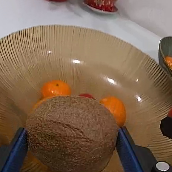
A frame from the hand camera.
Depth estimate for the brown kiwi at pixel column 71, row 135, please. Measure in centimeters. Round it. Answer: About 10cm from the camera.
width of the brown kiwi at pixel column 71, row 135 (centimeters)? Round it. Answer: About 6cm.
